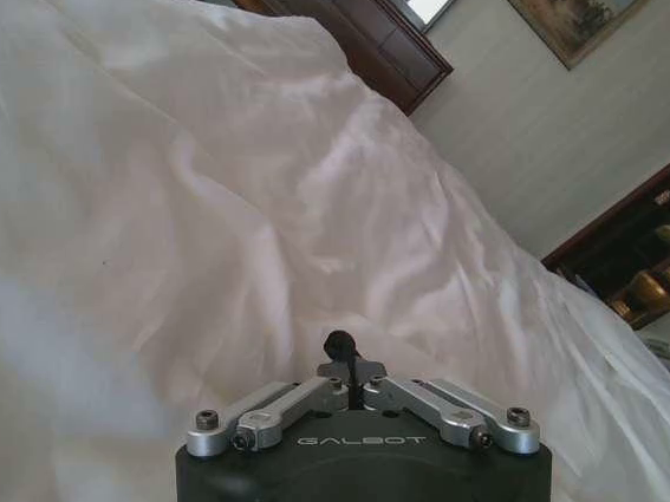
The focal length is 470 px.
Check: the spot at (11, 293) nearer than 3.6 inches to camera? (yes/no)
no

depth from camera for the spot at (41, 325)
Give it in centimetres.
14.3 centimetres

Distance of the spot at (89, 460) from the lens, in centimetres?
13.1 centimetres

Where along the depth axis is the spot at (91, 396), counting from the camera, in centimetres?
14.3 centimetres

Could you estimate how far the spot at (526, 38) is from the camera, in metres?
3.021 metres

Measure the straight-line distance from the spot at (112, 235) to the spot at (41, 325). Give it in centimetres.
5.3 centimetres

